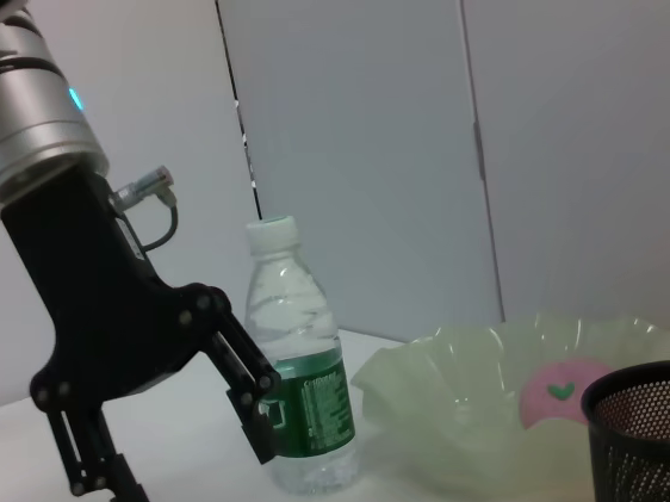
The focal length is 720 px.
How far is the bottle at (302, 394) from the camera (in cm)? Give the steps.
Real size ≈ 17.6 cm
Edges: (273, 218), (319, 492)
Size in pixels = √((319 - 273)² + (492 - 218)²) = 278 px
Distance = focal length × real size / size in pixels = 720 × 17.6 / 278 = 45.6 cm
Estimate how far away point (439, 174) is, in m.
0.64
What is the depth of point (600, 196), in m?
0.51
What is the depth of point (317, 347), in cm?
44.6
